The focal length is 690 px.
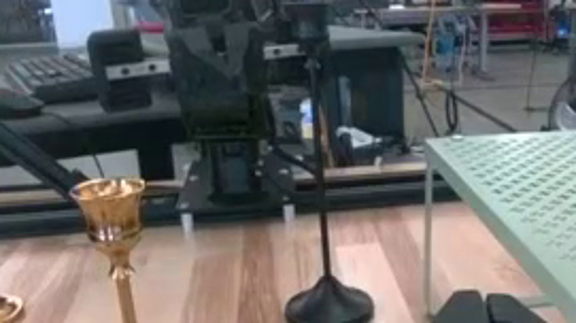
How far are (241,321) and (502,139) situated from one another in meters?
0.239

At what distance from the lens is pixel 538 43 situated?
4.333 metres

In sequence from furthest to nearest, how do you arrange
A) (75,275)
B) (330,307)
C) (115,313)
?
(75,275)
(115,313)
(330,307)

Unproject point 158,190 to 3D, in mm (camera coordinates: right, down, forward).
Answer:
(-144, 34, 836)

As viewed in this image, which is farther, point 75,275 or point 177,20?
point 75,275

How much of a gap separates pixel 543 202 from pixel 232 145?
46.3cm

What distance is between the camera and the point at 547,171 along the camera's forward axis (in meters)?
0.385

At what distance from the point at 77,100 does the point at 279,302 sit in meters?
0.694

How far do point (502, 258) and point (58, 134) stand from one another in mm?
662

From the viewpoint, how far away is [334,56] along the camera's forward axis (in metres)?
1.190

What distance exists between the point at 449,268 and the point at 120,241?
344mm

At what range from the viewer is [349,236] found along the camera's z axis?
2.259ft

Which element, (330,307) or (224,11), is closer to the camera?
(330,307)

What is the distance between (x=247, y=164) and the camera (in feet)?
2.497

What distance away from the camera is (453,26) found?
14.262 feet

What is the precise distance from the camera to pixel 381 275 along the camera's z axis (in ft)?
1.940

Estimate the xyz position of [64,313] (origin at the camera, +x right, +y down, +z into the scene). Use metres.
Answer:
(-0.171, 0.120, 0.577)

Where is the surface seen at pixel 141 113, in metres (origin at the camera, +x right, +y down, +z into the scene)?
(-0.205, -0.068, 1.064)

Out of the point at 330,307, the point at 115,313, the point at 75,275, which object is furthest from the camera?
the point at 75,275

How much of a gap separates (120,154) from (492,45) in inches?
147.51

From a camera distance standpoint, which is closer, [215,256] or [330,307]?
[330,307]

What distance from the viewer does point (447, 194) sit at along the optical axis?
766 millimetres

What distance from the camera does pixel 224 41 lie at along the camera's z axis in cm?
58.7
